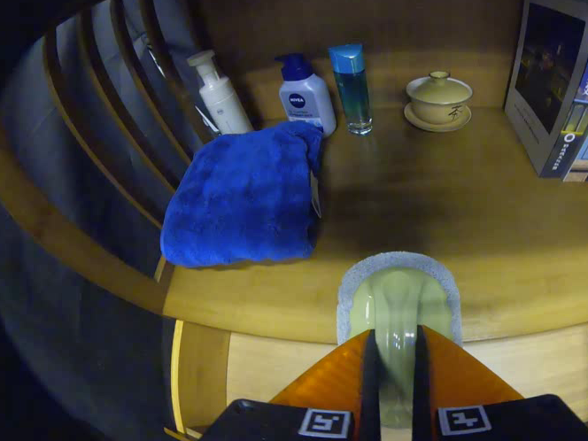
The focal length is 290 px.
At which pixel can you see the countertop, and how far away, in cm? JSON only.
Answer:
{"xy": [529, 243], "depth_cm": 19.8}

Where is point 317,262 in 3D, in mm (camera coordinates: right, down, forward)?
(21, 44, 268)

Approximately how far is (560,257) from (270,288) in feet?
0.906

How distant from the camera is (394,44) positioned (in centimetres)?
29.0

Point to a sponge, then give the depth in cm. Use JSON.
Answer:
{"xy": [398, 305], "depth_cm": 12.1}

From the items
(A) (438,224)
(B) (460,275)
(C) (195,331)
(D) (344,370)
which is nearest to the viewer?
(D) (344,370)

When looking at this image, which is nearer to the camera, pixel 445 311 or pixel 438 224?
pixel 445 311

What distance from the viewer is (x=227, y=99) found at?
13.41 inches

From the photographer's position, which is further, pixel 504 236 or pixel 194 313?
pixel 194 313

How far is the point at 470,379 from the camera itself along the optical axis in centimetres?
6.7

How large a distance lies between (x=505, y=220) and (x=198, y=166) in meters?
0.331

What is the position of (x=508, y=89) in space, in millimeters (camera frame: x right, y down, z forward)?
(280, -220, 284)

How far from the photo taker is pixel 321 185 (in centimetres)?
32.6

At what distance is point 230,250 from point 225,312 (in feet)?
0.244

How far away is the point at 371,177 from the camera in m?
0.310

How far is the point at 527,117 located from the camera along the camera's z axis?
24.3cm

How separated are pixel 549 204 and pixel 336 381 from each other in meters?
0.289

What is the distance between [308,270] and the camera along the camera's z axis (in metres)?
0.265

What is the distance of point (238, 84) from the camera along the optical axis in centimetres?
39.7
